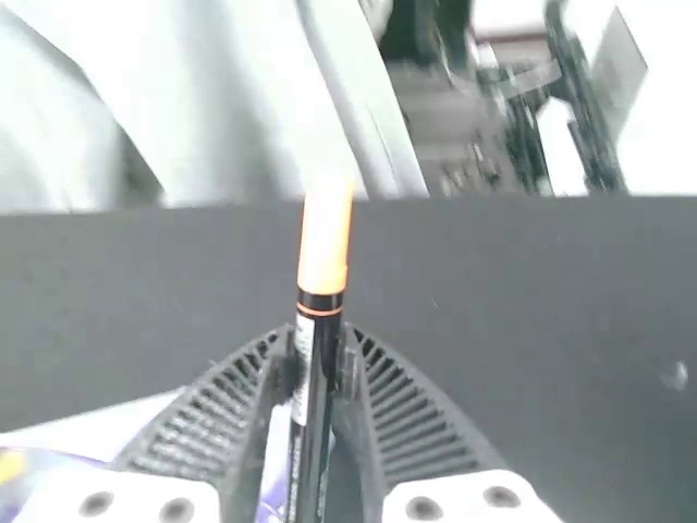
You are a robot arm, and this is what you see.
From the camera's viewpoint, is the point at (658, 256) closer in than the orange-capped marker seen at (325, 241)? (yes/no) no
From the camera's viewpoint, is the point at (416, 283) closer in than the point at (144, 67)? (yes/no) yes
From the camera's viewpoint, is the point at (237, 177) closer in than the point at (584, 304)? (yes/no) no
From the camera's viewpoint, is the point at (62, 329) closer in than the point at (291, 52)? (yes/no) yes
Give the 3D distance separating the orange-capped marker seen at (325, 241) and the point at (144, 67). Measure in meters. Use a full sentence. A string stretched from the orange-capped marker seen at (325, 241) to the point at (144, 67) would measure 0.602 m.
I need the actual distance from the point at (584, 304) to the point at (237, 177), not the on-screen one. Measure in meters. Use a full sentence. The point at (237, 177) lies at a distance from the point at (584, 304) of about 0.558 m.
